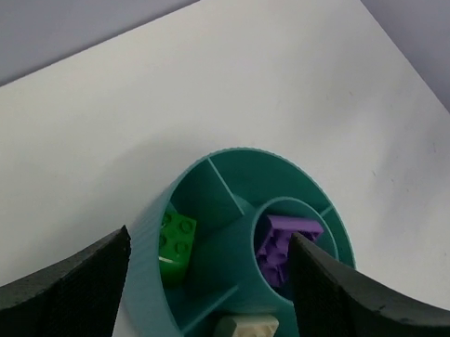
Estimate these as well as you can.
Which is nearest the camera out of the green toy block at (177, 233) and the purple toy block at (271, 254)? The purple toy block, I think.
